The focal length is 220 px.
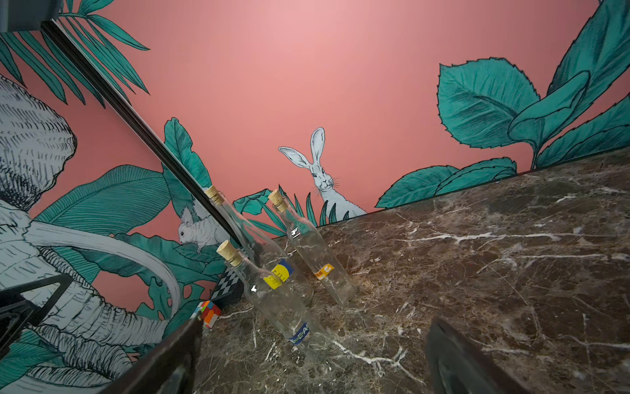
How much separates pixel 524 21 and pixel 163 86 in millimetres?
906

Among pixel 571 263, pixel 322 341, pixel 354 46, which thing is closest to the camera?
pixel 571 263

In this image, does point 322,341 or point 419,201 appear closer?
point 322,341

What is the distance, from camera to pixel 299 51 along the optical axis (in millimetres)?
523

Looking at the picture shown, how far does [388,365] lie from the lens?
0.345 metres

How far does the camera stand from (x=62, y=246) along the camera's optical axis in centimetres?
60.3

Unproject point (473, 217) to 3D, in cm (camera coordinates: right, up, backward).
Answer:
(33.3, -2.9, -45.5)

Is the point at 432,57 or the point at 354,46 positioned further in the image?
the point at 354,46

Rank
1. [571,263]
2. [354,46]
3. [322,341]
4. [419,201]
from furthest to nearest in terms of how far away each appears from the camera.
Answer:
1. [419,201]
2. [354,46]
3. [322,341]
4. [571,263]

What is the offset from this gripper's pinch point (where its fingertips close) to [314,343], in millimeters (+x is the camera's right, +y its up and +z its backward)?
(5, -196, -320)

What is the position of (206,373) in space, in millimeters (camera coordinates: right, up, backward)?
(-267, -403, -558)

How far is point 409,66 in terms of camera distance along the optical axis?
46.7cm

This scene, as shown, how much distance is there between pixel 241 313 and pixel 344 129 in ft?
1.901

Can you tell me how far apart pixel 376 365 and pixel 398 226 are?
0.301 m

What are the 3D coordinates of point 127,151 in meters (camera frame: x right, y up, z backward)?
(-0.653, 0.167, -0.777)

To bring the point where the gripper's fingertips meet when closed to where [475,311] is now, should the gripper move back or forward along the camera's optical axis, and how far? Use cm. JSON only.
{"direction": "forward", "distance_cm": 23.9}

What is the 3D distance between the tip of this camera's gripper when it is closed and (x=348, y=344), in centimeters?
37.4

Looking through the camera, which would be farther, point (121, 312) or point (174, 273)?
point (174, 273)

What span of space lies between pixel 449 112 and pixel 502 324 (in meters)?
0.391

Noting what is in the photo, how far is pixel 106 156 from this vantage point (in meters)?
0.728

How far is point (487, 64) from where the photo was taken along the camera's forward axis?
42.3 centimetres

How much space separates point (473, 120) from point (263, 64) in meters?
0.510

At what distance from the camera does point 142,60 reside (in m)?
0.679

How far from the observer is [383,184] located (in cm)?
64.3

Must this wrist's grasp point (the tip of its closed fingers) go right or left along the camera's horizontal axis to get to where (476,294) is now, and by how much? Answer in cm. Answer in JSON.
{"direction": "right", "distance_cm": 26.1}

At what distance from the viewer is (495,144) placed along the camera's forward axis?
19.28 inches

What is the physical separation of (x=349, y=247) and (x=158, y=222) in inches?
27.29
